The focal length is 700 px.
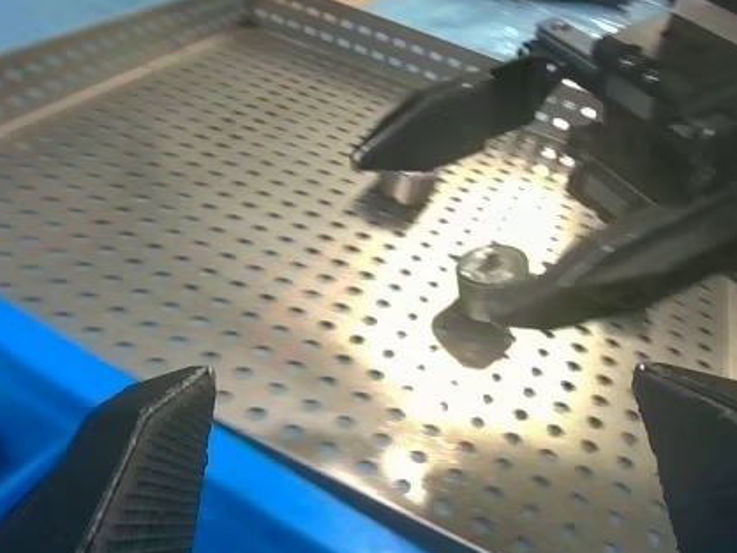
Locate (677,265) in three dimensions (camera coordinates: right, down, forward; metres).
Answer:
(0.080, -0.003, 0.181)

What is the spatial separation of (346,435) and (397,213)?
16.6cm

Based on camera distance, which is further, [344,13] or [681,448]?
[344,13]

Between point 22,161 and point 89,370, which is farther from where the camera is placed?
point 22,161

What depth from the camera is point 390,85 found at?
0.528 m

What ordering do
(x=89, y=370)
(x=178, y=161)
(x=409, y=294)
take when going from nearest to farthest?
(x=89, y=370) → (x=409, y=294) → (x=178, y=161)

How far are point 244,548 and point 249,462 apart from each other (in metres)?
0.022

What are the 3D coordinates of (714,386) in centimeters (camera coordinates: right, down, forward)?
(4.4, 1.4, 8.7)

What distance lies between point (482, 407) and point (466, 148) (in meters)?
0.101

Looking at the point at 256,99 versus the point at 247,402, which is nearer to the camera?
the point at 247,402

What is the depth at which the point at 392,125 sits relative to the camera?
0.744 ft

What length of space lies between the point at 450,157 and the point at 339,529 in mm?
133

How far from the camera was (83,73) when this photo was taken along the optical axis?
16.13 inches

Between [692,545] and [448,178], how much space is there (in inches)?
13.99

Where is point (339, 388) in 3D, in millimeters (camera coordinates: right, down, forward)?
(-11, 43, 266)

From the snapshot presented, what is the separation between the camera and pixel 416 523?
0.683 feet

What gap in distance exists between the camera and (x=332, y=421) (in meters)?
0.251

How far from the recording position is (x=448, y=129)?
23.2 cm

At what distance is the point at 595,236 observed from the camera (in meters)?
0.184

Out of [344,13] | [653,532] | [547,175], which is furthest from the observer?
[344,13]

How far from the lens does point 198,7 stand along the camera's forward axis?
0.500m

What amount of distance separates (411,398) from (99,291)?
13.5 cm

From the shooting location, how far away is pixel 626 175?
22.2 cm
